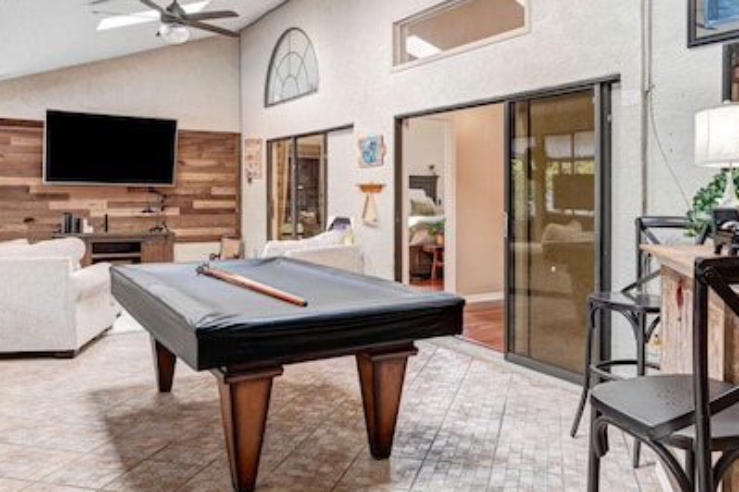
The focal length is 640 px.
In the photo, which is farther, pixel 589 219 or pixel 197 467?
pixel 589 219

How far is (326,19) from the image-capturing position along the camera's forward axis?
23.3ft

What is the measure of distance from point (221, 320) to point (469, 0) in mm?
3802

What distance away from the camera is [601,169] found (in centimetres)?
392

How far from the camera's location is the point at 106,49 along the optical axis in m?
8.12

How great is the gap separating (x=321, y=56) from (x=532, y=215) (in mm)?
3744

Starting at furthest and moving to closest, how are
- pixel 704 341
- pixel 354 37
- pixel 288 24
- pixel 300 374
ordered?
pixel 288 24 > pixel 354 37 > pixel 300 374 > pixel 704 341

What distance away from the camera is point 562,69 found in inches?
162

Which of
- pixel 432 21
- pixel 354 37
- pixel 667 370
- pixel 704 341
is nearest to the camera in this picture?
pixel 704 341

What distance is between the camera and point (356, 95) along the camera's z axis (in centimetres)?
657

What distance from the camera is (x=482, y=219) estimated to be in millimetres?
7354

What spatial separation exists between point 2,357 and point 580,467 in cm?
422

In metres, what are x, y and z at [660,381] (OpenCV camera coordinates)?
(0.83, 0.38, 1.81)

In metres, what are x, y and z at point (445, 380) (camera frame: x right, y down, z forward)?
(0.52, 0.89, 4.32)

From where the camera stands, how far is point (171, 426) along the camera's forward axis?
349 centimetres

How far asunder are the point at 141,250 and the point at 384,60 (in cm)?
455

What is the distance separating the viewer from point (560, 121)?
169 inches

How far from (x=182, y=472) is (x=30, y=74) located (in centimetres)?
737

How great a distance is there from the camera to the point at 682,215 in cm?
345

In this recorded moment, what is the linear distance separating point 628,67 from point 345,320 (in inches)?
96.0

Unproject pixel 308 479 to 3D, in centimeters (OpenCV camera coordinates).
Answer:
(-26, 100, 283)

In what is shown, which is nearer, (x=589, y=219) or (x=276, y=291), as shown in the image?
(x=276, y=291)

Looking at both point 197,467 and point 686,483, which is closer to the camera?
point 686,483
